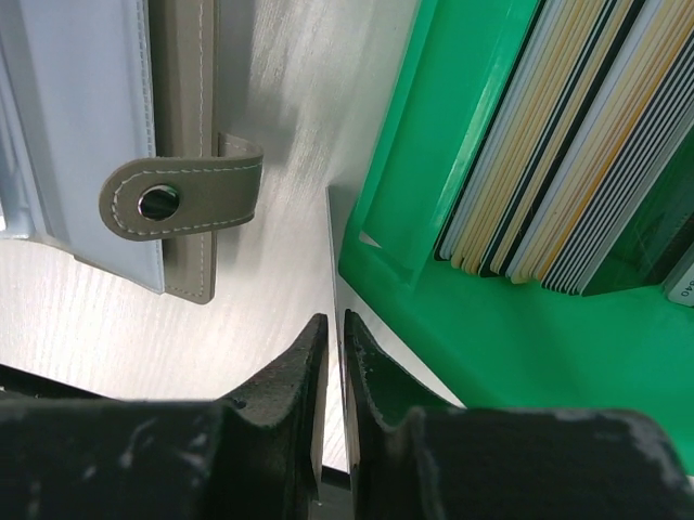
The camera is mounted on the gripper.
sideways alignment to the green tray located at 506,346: 1.7in right
